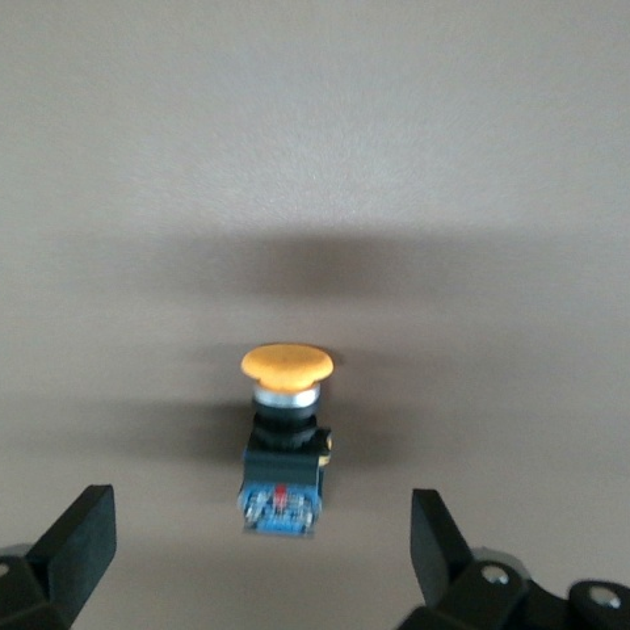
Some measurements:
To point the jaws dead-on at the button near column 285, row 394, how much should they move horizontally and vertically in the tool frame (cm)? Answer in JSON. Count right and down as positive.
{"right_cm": 0.5, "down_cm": -2.2}

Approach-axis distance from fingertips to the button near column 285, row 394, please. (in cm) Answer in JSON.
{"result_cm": 5.0}

